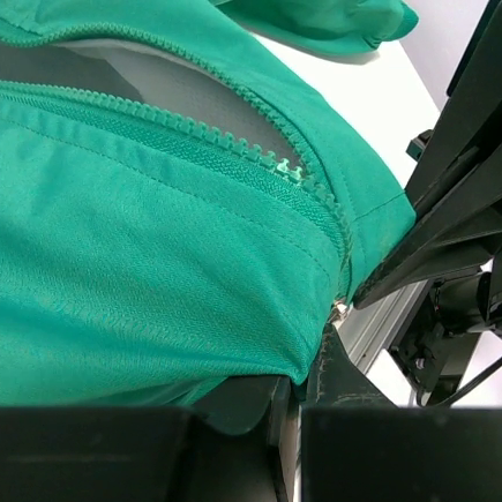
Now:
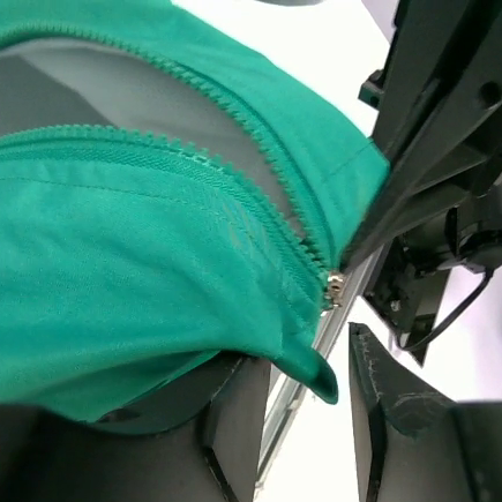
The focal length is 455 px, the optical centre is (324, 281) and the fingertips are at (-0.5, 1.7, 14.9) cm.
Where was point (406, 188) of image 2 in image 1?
[428, 240]
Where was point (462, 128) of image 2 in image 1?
[488, 195]
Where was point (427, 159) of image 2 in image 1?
[451, 218]
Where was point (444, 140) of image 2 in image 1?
[470, 203]
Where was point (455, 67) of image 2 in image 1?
[493, 140]
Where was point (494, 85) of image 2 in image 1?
out of view
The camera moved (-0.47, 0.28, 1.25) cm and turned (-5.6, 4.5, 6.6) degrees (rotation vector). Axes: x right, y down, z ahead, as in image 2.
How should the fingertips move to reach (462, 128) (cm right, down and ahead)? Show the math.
In image 1: (488, 195)
Lens distortion: small
With the camera's turn undone = (488, 195) rotated by (5.6, -4.5, -6.6) degrees = (439, 134)
Parallax in x = 439 - 462 = -23 px
Pixels from centre = 439 - 324 = 115 px
Depth = (focal length * move right - pixels from centre * move ahead) / parallax = (455 * (-0.47) - 115 * 1.25) / (-23) = (-213.85 - 143.75) / (-23) = -357.6 / (-23) = 15.5 cm
Right of the camera = (x - centre x) * depth / focal length = (462 - 324) * 15.5 / 455 = 4.7 cm
Down from the camera = (y - centre y) * depth / focal length = (128 - 281) * 15.5 / 455 = -5.2 cm
From the fingertips = (right, down, depth) - fingertips = (4.7, -5.2, 15.5) - (-0.5, 1.7, 14.9) = (5.2, -6.9, 0.6) cm
Between the fingers? no
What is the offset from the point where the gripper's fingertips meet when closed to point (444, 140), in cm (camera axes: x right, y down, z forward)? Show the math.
In image 1: (470, 203)
Lens distortion: small
With the camera's turn undone = (470, 203) rotated by (5.6, -4.5, -6.6) degrees = (422, 144)
Parallax in x = 422 - 444 = -22 px
Pixels from centre = 422 - 324 = 98 px
Depth = (focal length * move right - pixels from centre * move ahead) / parallax = (455 * (-0.47) - 98 * 1.25) / (-22) = (-213.85 - 122.5) / (-22) = -336.35 / (-22) = 15.3 cm
Right of the camera = (x - centre x) * depth / focal length = (444 - 324) * 15.3 / 455 = 4.0 cm
Down from the camera = (y - centre y) * depth / focal length = (140 - 281) * 15.3 / 455 = -4.7 cm
From the fingertips = (right, down, depth) - fingertips = (4.0, -4.7, 15.3) - (-0.5, 1.7, 14.9) = (4.5, -6.4, 0.4) cm
Between the fingers? no
